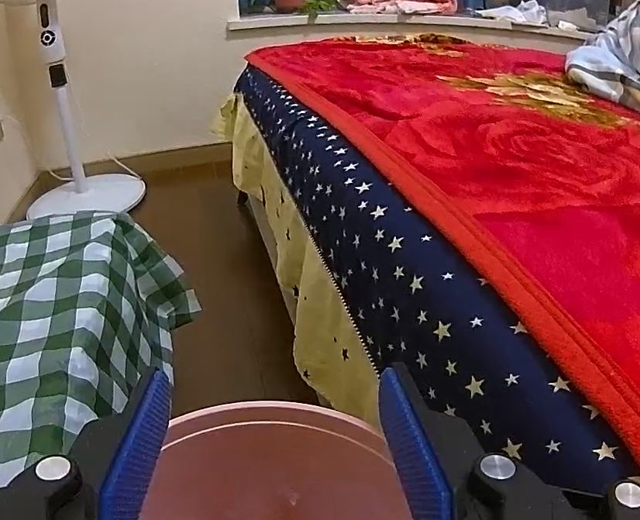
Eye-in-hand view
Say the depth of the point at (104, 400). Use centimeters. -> About 35.6 centimeters.
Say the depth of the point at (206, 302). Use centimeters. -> About 100.9 centimeters.
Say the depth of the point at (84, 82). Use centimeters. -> About 134.7 centimeters.
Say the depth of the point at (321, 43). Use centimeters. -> About 97.7 centimeters.
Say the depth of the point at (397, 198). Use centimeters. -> About 34.6 centimeters.
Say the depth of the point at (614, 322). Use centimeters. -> About 19.8 centimeters.
